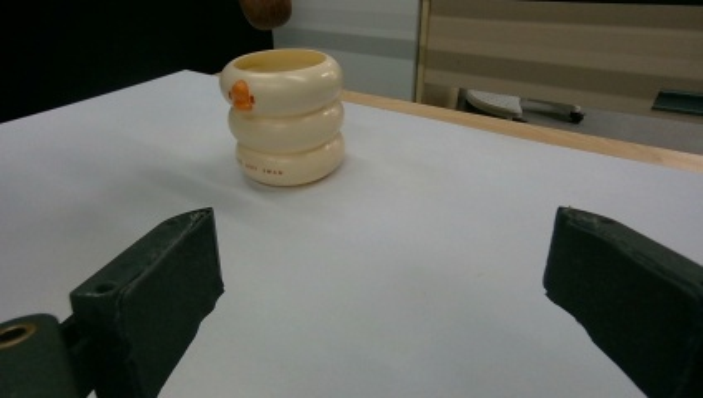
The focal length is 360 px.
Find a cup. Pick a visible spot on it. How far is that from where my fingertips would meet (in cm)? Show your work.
Where the fingertips would meet: pixel (379, 219), depth ≈ 11.2 cm
Cup: pixel (286, 116), depth ≈ 28.5 cm
Forward = object depth − fingertip depth = 28.5 − 11.2 = 17.3 cm
Right of the fingertips ≈ -6.0 cm
Down from the fingertips ≈ -7.1 cm
Straight-line distance = √(forward² + right² + down²) = √(17.3² + (-6.0)² + (-7.1)²) = 19.6 cm
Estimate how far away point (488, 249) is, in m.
0.250
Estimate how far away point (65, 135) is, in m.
0.427
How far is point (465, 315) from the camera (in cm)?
20.6
